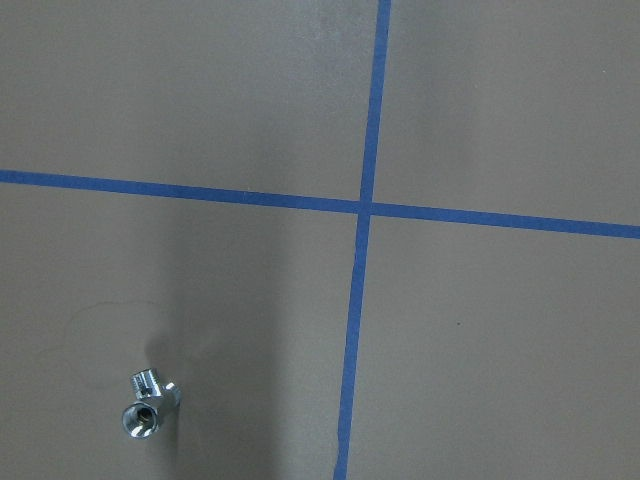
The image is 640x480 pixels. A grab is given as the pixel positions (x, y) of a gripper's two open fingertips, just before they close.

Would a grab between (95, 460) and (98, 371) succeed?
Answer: No

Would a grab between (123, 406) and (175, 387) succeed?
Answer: Yes

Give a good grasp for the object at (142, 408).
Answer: [[120, 419], [182, 387]]

